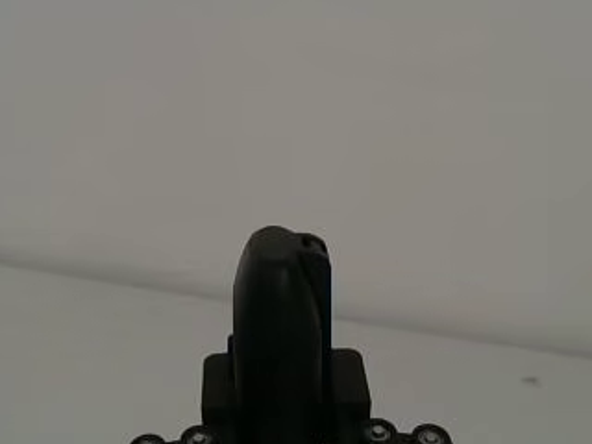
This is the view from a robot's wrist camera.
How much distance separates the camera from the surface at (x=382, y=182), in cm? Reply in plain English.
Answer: The distance between the lens and the surface at (x=382, y=182) is 50.7 cm.
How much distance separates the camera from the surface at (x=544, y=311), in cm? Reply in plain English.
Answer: The distance between the lens and the surface at (x=544, y=311) is 52.8 cm.
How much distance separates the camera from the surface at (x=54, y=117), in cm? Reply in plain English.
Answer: The distance between the lens and the surface at (x=54, y=117) is 53.0 cm.
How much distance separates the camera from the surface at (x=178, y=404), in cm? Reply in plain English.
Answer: The distance between the lens and the surface at (x=178, y=404) is 42.0 cm.
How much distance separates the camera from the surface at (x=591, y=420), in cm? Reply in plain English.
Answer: The distance between the lens and the surface at (x=591, y=420) is 45.5 cm.
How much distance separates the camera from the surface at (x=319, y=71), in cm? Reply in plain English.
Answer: The distance between the lens and the surface at (x=319, y=71) is 48.1 cm.
